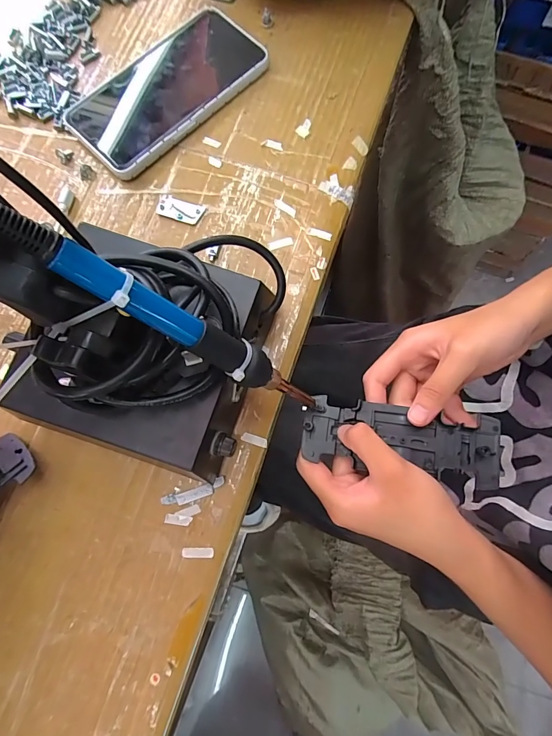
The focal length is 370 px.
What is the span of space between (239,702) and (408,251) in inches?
44.07

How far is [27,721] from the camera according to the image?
0.23 m

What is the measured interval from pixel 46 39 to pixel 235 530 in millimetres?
432

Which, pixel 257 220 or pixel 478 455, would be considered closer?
pixel 478 455

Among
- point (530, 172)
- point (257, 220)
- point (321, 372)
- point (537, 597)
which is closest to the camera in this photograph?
point (537, 597)

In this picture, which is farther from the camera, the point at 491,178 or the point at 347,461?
the point at 491,178

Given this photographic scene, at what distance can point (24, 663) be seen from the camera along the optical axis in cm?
23.4

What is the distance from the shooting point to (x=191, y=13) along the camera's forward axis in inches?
12.98

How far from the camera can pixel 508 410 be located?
1.085ft

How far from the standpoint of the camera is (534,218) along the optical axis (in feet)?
2.92

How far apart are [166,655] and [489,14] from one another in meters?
0.79

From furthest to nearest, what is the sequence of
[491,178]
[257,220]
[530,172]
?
[530,172]
[491,178]
[257,220]

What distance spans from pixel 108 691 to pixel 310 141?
417mm

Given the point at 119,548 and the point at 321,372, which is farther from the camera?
the point at 321,372

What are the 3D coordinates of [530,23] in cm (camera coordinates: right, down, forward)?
(42.8, -57.9, 62.7)

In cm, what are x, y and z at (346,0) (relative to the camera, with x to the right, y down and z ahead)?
(6.3, -32.6, 33.1)

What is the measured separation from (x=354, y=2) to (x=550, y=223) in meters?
0.83

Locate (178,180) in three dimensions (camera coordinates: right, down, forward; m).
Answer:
(-0.078, -0.151, 0.300)

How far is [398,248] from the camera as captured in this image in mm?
624

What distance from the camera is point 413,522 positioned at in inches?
8.89

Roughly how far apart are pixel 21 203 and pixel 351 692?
3.312ft

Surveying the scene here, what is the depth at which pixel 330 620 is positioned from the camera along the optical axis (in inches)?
30.01

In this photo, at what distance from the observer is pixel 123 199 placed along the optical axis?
0.30 m
